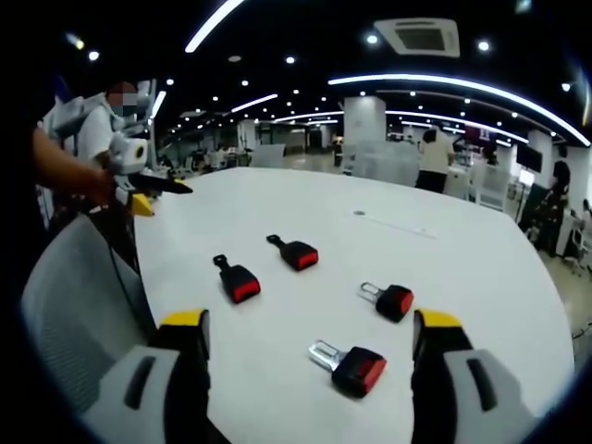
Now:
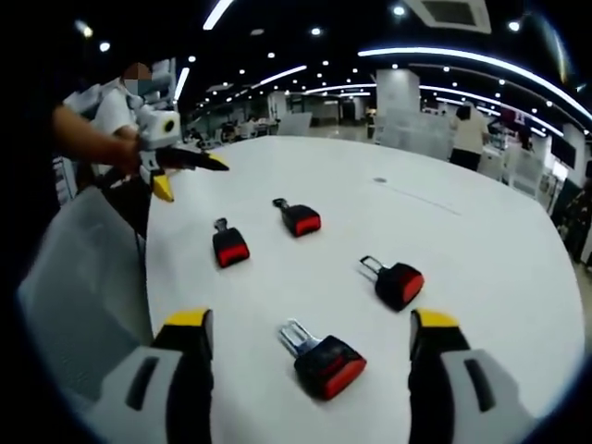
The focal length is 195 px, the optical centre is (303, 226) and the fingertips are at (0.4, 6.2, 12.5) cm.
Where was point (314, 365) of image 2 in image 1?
[349, 370]
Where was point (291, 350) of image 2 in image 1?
[322, 364]
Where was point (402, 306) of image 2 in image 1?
[400, 318]
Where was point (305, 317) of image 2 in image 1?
[326, 337]
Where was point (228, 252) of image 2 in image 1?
[242, 289]
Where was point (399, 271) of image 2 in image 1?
[393, 291]
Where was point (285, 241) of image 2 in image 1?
[288, 275]
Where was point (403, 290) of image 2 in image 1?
[400, 305]
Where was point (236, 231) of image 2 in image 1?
[243, 268]
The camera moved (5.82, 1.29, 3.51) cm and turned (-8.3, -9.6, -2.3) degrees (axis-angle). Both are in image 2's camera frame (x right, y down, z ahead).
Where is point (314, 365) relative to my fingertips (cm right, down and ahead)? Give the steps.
Same point in image 1: (349, 370)
Lens distortion: too large to triangulate
Depth ≈ 12.4 cm
Right of the camera ≈ 0.9 cm
Down from the camera ≈ 10.9 cm
From the fingertips = (right, down, depth) − fingertips = (0.9, 10.9, 12.4) − (0.4, 6.2, 12.5) = (0.5, 4.7, -0.1) cm
Would closing now pinch that exact spot? no
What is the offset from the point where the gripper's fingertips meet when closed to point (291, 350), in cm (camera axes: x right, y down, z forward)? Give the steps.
Same point in image 1: (322, 364)
Lens distortion: significant, but it mostly cancels in the depth
With the camera's turn undone = (322, 364) rotated by (8.3, 9.6, 2.3) degrees = (348, 329)
Disparity in x = 348 − 291 = 57 px
Pixels from centre = 348 − 303 = 45 px
Depth = (focal length × move right − pixels from centre × move ahead) ÷ disparity = (195 × 5.82 − 45 × 3.51) ÷ 57 = (1134.9 − 157.95) ÷ 57 = 976.95 ÷ 57 = 17.1 cm
Right of the camera ≈ -1.1 cm
Down from the camera ≈ 12.7 cm
From the fingertips = (right, down, depth) − fingertips = (-1.1, 12.7, 17.1) − (0.4, 6.2, 12.5) = (-1.5, 6.5, 4.6) cm
Would closing now pinch that exact spot? no
